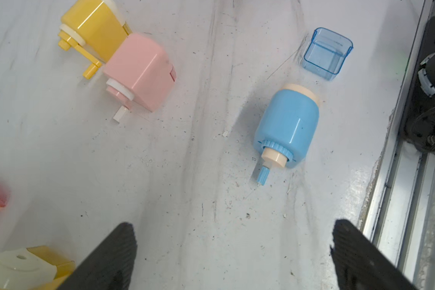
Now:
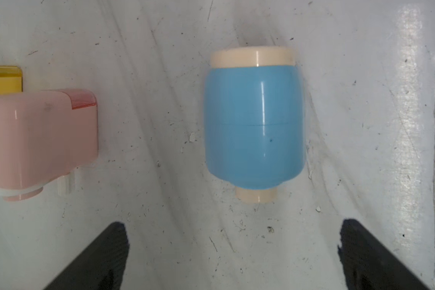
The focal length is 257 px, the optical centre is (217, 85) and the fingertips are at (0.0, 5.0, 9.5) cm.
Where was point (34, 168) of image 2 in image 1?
[142, 85]
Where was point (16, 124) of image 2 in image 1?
[153, 58]
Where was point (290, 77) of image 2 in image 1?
[316, 113]
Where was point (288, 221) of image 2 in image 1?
[262, 215]
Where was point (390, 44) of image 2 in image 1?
[355, 142]
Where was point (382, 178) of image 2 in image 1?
[328, 213]
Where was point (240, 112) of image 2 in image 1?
[289, 110]
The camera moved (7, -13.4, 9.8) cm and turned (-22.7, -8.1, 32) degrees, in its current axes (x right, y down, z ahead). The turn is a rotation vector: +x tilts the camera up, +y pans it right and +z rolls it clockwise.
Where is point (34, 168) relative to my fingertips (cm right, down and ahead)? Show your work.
In image 1: (142, 85)
Lens distortion: small
Without the rotation = (142, 85) rotated by (22.7, 8.1, -32) degrees = (159, 17)
Parallax in y = 17 - 168 = -151 px
Pixels from centre = 17 - 85 = -68 px
Depth = (focal length * move down - pixels from centre * move ahead) / parallax = (257 * (-13.4) - (-68) * 9.8) / (-151) = (-3443.8 - (-666.4)) / (-151) = -2777.4 / (-151) = 18.4 cm
Right of the camera ≈ -13.3 cm
Down from the camera ≈ 5.5 cm
From the fingertips = (right, down, depth) - fingertips = (-13.3, 5.5, 18.4) - (0.0, 5.0, 9.5) = (-13.3, 0.5, 8.9) cm
Would closing now pinch that exact spot? no
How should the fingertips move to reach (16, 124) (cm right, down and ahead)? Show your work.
In image 1: (153, 58)
Lens distortion: small
Without the rotation = (153, 58) rotated by (22.7, 8.1, -32) degrees = (151, -14)
Parallax in y = -14 - 124 = -138 px
Pixels from centre = -14 - 85 = -99 px
Depth = (focal length * move down - pixels from centre * move ahead) / parallax = (257 * (-13.4) - (-99) * 9.8) / (-138) = (-3443.8 - (-970.2)) / (-138) = -2473.6 / (-138) = 17.9 cm
Right of the camera ≈ -14.1 cm
Down from the camera ≈ 2.6 cm
From the fingertips = (right, down, depth) - fingertips = (-14.1, 2.6, 17.9) - (0.0, 5.0, 9.5) = (-14.1, -2.4, 8.4) cm
Would closing now pinch that exact spot? no
